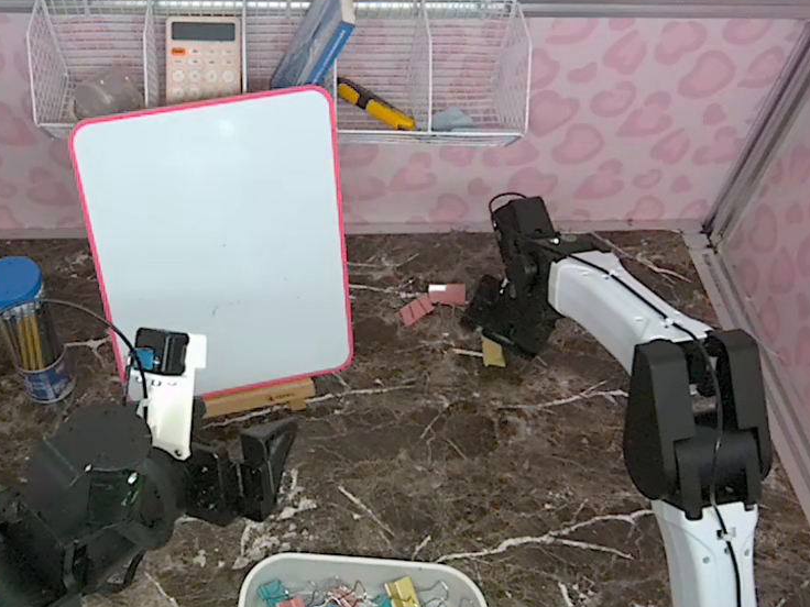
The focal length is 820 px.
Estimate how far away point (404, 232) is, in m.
1.22
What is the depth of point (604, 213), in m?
1.25
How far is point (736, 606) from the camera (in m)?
0.64
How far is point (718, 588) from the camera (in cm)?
64.4
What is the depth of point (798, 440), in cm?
104.2
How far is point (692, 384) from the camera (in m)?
0.67
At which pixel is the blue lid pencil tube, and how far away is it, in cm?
(13, 287), 90.7 cm
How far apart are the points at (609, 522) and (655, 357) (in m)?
0.38
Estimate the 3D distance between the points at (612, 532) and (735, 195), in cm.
58.1
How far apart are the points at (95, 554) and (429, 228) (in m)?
0.86
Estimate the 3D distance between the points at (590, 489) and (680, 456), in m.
0.35
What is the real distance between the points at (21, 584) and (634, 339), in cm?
50.4
